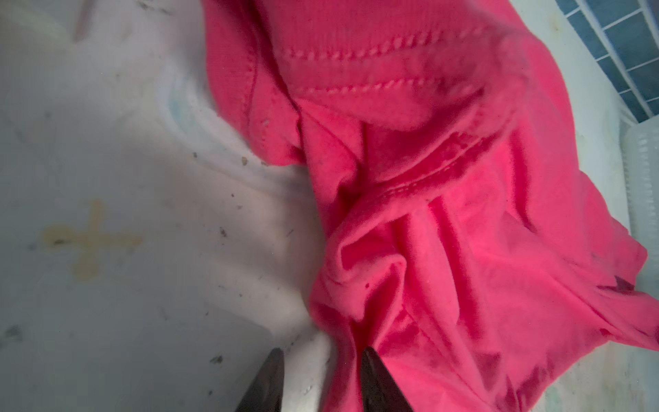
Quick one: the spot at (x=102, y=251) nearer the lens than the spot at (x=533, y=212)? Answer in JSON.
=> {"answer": true}
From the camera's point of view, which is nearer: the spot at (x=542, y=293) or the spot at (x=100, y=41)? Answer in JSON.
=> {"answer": "spot at (x=100, y=41)"}
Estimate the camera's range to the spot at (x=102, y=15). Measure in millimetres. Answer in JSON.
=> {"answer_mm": 79}
